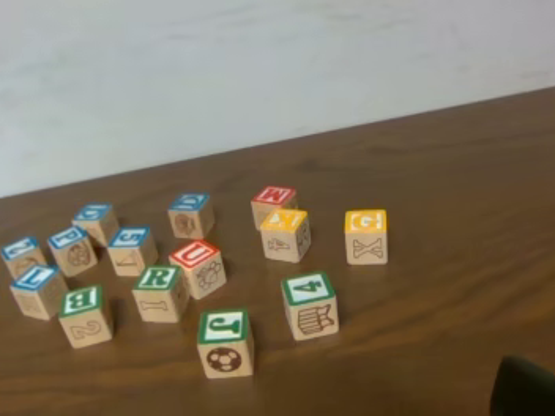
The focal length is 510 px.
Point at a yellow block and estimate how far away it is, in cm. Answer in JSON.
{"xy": [363, 221], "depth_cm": 38.5}
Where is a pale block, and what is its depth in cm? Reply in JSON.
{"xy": [160, 293], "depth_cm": 36.2}
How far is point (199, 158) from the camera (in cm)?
62.6
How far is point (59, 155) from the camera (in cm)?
61.8
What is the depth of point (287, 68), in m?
0.583
